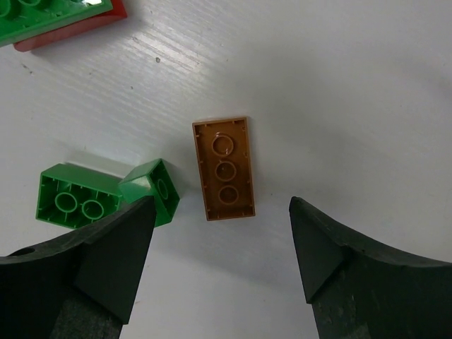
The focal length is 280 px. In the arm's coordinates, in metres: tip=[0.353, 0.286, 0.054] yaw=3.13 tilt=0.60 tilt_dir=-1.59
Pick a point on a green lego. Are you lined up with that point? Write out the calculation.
Green lego: pixel (25, 19)
Spot straight below the gripper: (223, 186)
Gap right in the picture ≈ -0.092 m
Gap up in the picture ≈ 0.091 m
Picture right, in the arm's axes = (cos(yaw), sin(yaw)) = (cos(3.13), sin(3.13)) = (-1.000, 0.012)
Picture up, in the arm's axes = (-sin(yaw), cos(yaw)) = (-0.012, -1.000)
Move = gap right × picture right + gap up × picture up = -0.092 × (-1.000, 0.012) + 0.091 × (-0.012, -1.000) = (0.091, -0.092) m
Target = tip + move = (0.353, 0.286) + (0.091, -0.092) = (0.444, 0.194) m
Distance to move = √(0.091² + (-0.092)²) = 0.129 m
Lined up (within 0.02 m)? 0.129 ≥ 0.02, so no
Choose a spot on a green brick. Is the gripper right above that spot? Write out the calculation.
Green brick: pixel (148, 179)
Spot straight below the gripper: (223, 186)
Gap right in the picture ≈ -0.039 m
Gap up in the picture ≈ 0.012 m
Picture right, in the arm's axes = (cos(yaw), sin(yaw)) = (cos(3.13), sin(3.13)) = (-1.000, 0.012)
Picture up, in the arm's axes = (-sin(yaw), cos(yaw)) = (-0.012, -1.000)
Move = gap right × picture right + gap up × picture up = -0.039 × (-1.000, 0.012) + 0.012 × (-0.012, -1.000) = (0.039, -0.012) m
Target = tip + move = (0.353, 0.286) + (0.039, -0.012) = (0.392, 0.274) m
Distance to move = √(0.039² + (-0.012)²) = 0.041 m
Lined up (within 0.02 m)? 0.041 ≥ 0.02, so no
